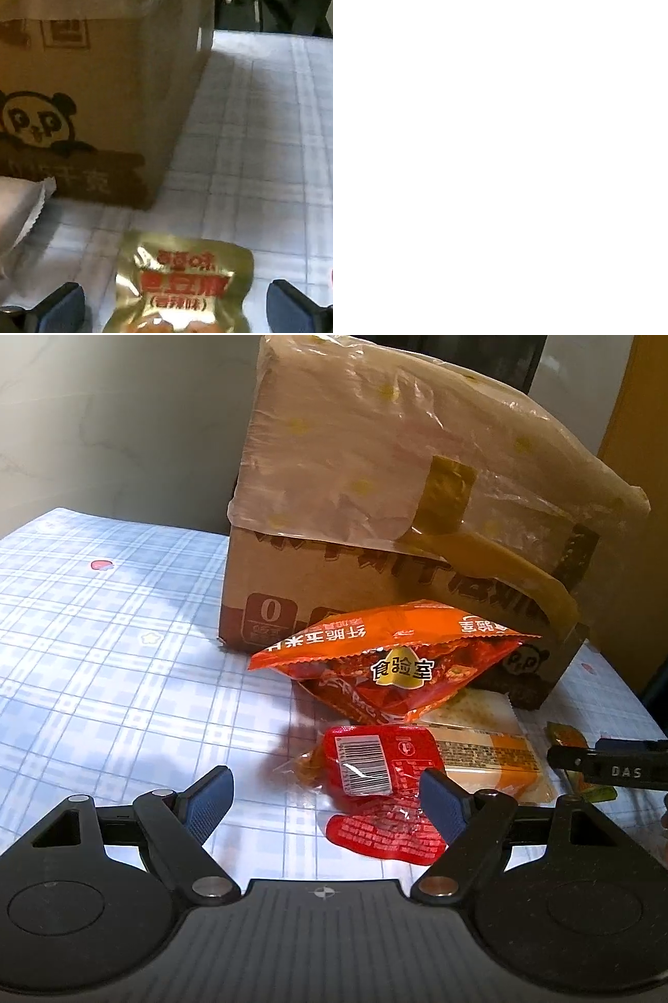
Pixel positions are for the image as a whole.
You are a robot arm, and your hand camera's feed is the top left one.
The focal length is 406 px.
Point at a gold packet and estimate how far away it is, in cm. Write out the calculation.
Position in the image: (176, 320)
Endpoints: (112, 313), (247, 322)
Size in the image = sqrt((247 - 112)^2 + (322 - 313)^2) = 135 px
Actual size: about 5.5 cm
Distance from the camera = focal length * actual size / size in the image = 406 * 5.5 / 135 = 16.5 cm
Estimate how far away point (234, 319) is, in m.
0.157
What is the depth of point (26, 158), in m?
0.196
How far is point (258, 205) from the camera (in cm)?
20.7
